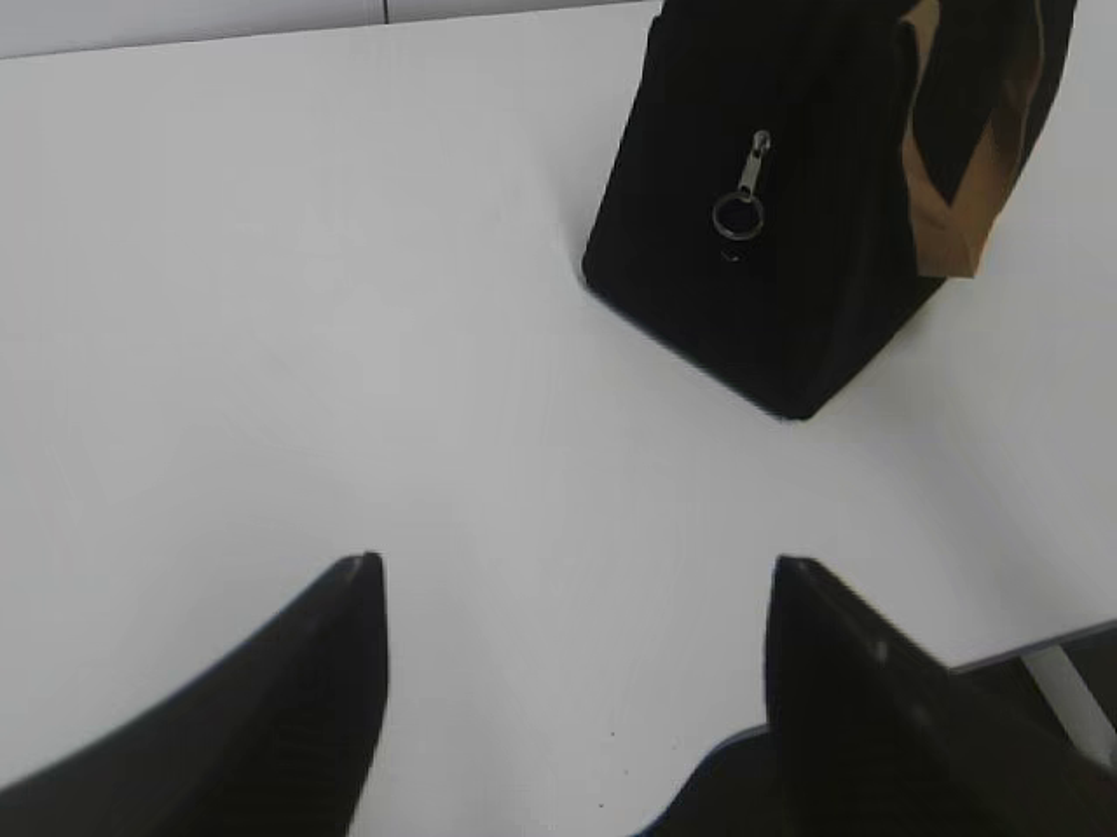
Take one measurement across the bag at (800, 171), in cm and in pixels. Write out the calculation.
True size ~ 19.7 cm
Edges: (628, 121), (991, 228)
Size in the image = sqrt((991 - 628)**2 + (228 - 121)**2) = 378 px
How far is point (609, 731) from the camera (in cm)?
33.7
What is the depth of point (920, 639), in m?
0.367
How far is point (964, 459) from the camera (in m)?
0.425
